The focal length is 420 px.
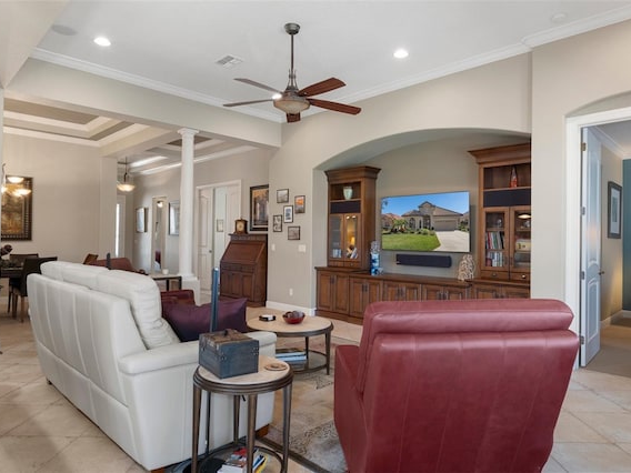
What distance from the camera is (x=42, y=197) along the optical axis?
27.3 feet

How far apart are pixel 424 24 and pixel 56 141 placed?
7607 mm

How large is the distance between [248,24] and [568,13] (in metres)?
2.92

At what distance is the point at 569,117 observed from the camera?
157 inches

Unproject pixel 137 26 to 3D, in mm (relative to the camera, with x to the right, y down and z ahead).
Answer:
(-1731, -2046, 4095)

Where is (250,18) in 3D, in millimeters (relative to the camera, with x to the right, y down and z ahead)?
(-605, -2040, 3921)

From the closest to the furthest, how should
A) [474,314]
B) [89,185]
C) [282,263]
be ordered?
[474,314] < [282,263] < [89,185]

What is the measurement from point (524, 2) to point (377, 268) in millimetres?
3725

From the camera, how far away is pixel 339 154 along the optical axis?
6.26 m

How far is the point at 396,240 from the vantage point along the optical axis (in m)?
6.20

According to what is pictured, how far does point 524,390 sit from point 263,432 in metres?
1.58

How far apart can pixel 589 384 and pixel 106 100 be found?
602cm

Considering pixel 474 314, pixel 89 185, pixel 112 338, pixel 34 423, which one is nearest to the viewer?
pixel 474 314

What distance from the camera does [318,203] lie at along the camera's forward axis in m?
6.73

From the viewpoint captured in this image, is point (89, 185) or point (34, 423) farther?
point (89, 185)

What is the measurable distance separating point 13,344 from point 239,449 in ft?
12.8

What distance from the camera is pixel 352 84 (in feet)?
18.3

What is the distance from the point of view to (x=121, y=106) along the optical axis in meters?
5.36

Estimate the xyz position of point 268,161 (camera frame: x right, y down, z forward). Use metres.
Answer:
(-0.93, -1.48, 8.26)

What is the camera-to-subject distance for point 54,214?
8456 millimetres

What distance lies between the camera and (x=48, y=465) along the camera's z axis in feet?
7.45

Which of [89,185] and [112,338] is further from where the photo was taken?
[89,185]

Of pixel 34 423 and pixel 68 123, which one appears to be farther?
pixel 68 123
